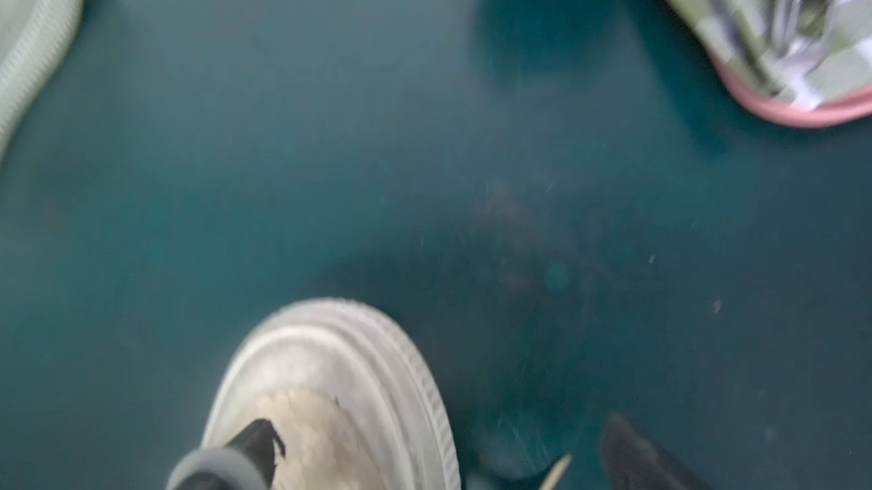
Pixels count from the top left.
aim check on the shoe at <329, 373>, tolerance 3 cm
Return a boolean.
False
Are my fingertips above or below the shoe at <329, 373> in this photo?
In the photo, the fingertips are below the shoe at <329, 373>.
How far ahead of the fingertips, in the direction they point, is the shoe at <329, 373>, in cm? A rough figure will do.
I'd say 3 cm.
